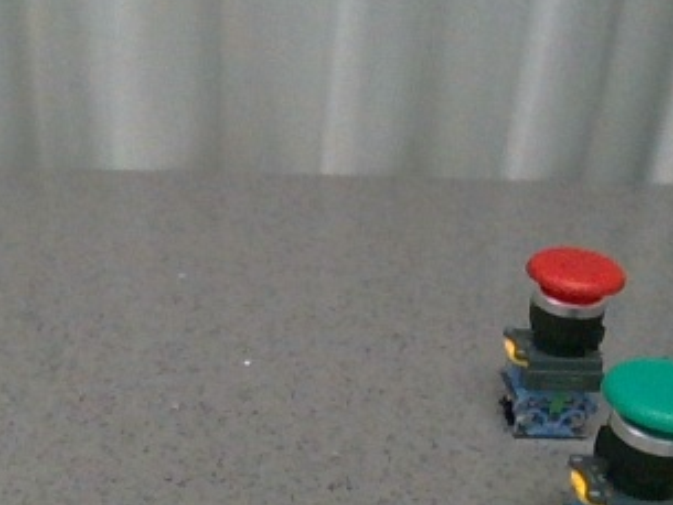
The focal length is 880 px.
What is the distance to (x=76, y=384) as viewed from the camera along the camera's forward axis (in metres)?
0.397

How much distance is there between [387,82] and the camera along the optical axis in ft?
2.216

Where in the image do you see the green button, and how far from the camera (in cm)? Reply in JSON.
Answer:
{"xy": [645, 495], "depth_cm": 28.9}

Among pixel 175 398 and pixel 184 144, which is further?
pixel 184 144

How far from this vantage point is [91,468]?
343mm

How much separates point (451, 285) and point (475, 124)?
0.216 m

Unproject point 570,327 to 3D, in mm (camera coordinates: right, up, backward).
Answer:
(93, -31, -368)

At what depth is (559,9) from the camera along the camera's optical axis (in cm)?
65.9

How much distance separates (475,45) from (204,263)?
0.926 feet

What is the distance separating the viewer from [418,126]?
70.3cm

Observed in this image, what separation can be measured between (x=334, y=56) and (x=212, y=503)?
40.5 centimetres

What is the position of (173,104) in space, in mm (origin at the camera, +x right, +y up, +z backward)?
(-124, 111, -670)

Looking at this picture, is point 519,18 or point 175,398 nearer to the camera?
point 175,398

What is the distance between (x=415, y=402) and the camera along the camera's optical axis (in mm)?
406

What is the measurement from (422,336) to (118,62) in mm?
326

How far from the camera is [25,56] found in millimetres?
659

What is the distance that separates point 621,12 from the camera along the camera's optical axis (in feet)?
2.254

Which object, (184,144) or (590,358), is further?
(184,144)
